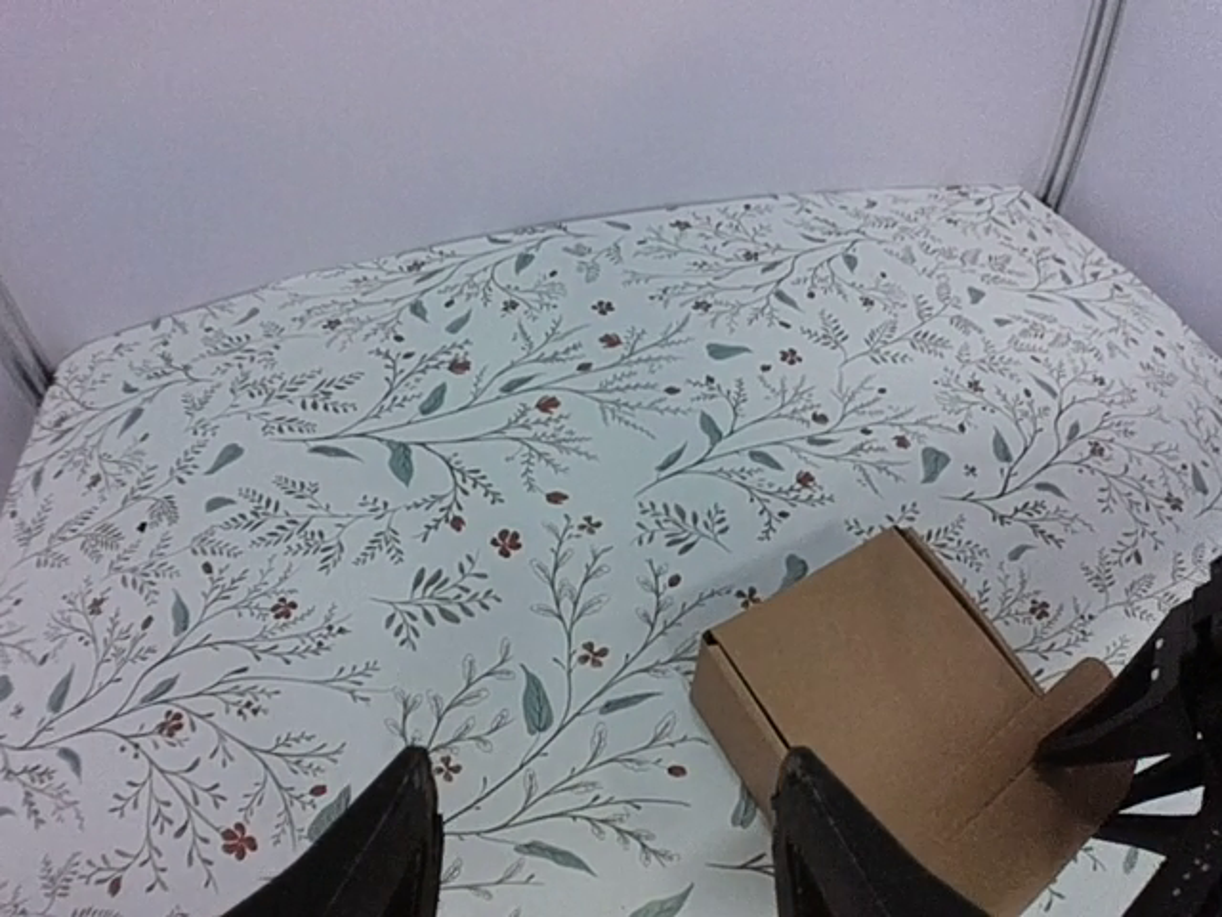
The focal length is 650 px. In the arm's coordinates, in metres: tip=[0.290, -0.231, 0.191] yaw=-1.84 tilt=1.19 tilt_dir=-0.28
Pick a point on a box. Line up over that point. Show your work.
Box: pixel (871, 667)
Going straight down, the gripper lands at: (600, 885)
Error right in the image: about 0.104 m
Error up in the image: about 0.070 m
Image right, in the arm's axes = (cos(yaw), sin(yaw)) = (cos(-1.84), sin(-1.84)) = (-0.266, -0.964)
Image up, in the arm's axes = (-sin(yaw), cos(yaw)) = (0.964, -0.266)
Move = error right * image right + error up * image up = 0.104 * (-0.266, -0.964) + 0.070 * (0.964, -0.266) = (0.040, -0.119) m
Target = tip + move = (0.290, -0.231) + (0.040, -0.119) = (0.330, -0.350) m
Length of the move = sqrt(0.040^2 + (-0.119)^2) = 0.126 m
Already lined up (within 0.02 m)? 0.126 >= 0.02, so no
